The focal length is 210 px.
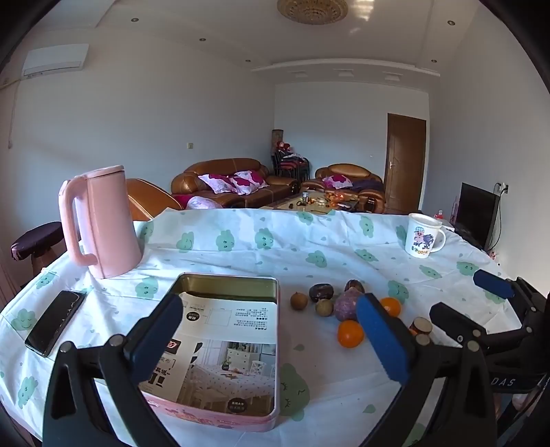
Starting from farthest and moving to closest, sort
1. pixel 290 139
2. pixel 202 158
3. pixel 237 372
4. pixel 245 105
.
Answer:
1. pixel 290 139
2. pixel 245 105
3. pixel 202 158
4. pixel 237 372

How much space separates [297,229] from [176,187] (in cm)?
244.5

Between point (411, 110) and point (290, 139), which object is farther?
point (290, 139)

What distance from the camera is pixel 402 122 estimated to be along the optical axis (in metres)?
3.255

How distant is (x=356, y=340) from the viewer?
0.214 metres

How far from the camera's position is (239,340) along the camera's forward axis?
237mm

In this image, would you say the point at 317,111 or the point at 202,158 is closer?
the point at 202,158

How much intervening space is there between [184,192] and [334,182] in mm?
2474

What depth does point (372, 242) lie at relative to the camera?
51.7 cm

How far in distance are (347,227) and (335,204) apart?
1.732m

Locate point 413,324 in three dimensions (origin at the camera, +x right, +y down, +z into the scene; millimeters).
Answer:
(195, 120, 216)

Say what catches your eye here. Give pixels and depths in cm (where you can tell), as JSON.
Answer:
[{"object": "pink kettle", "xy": [100, 223], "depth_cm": 30.4}, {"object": "black phone", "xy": [55, 321]}, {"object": "pink tin box", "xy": [227, 347], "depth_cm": 22.6}, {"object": "purple passion fruit", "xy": [347, 304], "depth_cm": 24.9}, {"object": "white cartoon mug", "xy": [423, 235], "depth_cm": 41.7}]

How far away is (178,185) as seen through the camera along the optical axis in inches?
98.14

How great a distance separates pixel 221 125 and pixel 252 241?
3323 millimetres

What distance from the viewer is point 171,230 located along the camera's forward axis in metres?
0.481

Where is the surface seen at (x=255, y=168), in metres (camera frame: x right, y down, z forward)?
(-0.251, -1.201, 3.656)

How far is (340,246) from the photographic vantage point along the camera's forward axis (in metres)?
0.496

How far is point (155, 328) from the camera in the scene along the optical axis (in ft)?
0.247
